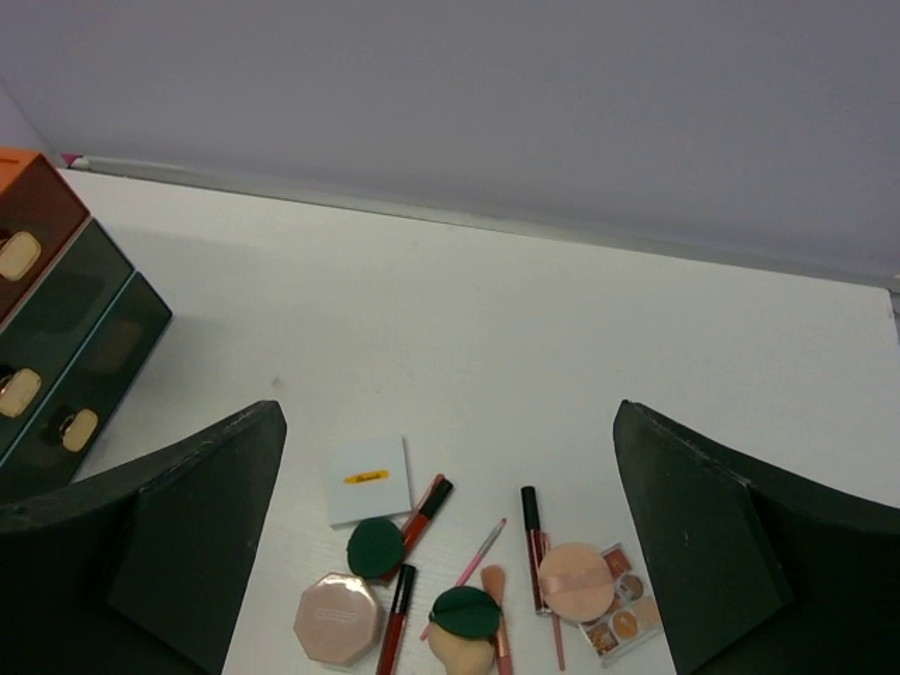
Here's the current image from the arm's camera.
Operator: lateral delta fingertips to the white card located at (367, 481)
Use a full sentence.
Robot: The arm's lateral step to align the jaws with the white card located at (367, 481) is 72 millimeters to the left.
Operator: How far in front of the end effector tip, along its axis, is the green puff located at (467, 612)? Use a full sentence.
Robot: For the fingertips to be even with the green puff located at (467, 612), the arm must advance 35 millimeters.
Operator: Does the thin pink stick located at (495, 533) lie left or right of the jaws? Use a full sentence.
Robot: From the hand's current position, the thin pink stick located at (495, 533) is to the right.
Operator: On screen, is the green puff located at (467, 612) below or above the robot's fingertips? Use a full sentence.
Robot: The green puff located at (467, 612) appears below the robot's fingertips in the image.
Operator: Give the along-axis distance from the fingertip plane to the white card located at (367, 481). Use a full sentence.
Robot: The approach depth from the fingertips to the white card located at (367, 481) is about 149 millimeters.
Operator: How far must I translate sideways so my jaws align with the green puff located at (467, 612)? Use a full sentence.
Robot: Seen from the wrist camera, the green puff located at (467, 612) is offset from the fingertips by 17 millimeters to the right.
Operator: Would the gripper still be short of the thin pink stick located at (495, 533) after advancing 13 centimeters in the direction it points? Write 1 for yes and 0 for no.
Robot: 0
